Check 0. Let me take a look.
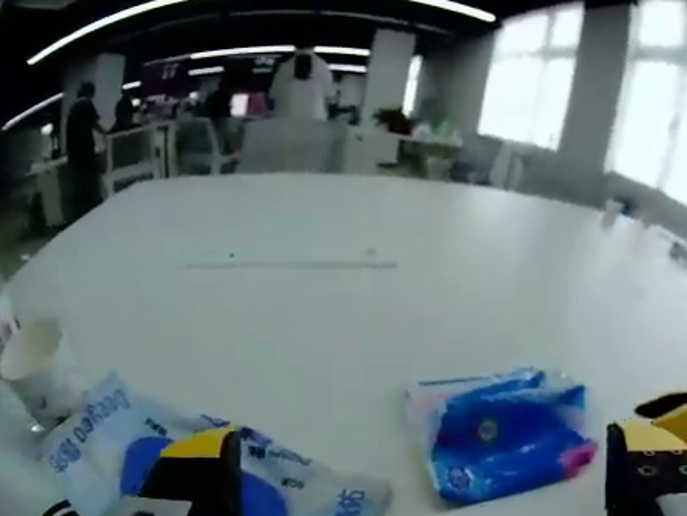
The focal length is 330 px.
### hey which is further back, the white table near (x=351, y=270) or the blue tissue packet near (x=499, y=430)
white table

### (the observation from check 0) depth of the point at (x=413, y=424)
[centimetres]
21.0

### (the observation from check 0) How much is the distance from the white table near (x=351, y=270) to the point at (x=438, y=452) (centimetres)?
27.8

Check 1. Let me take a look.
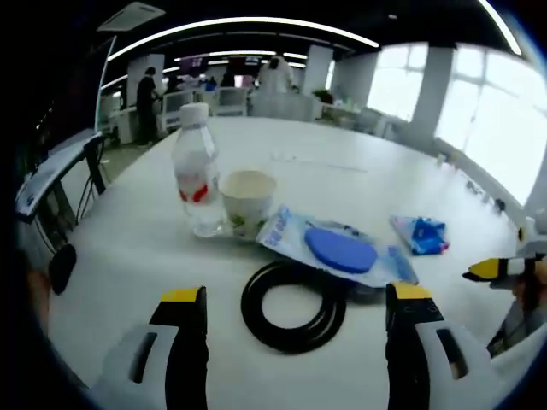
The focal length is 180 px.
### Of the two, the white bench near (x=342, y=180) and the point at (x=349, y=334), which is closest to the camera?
point at (x=349, y=334)

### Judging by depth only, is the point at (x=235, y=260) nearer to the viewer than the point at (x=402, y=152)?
Yes

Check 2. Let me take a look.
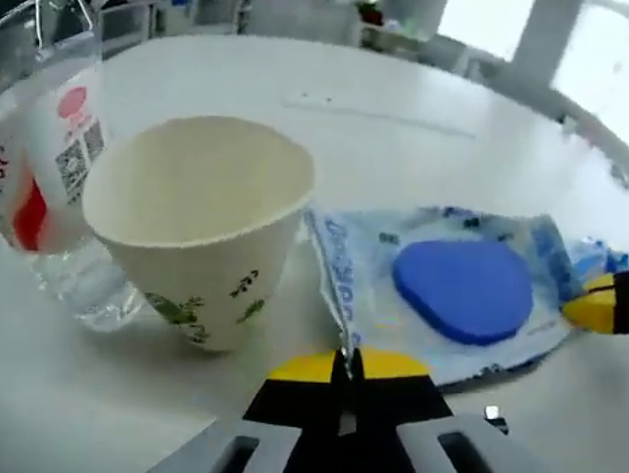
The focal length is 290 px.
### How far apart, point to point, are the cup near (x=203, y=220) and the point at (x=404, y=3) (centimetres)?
576.2

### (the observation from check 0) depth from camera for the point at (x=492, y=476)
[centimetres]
15.7

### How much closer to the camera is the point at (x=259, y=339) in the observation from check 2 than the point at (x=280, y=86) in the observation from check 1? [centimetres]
200.6

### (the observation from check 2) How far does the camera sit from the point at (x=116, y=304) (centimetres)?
11.7

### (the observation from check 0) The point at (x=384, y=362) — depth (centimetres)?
27.0

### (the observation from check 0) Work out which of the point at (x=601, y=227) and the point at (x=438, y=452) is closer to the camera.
point at (x=438, y=452)

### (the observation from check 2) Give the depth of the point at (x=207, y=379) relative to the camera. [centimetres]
10.8

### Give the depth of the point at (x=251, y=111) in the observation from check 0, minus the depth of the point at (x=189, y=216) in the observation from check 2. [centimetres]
290.5

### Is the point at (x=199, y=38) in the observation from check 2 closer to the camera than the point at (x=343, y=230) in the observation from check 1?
No

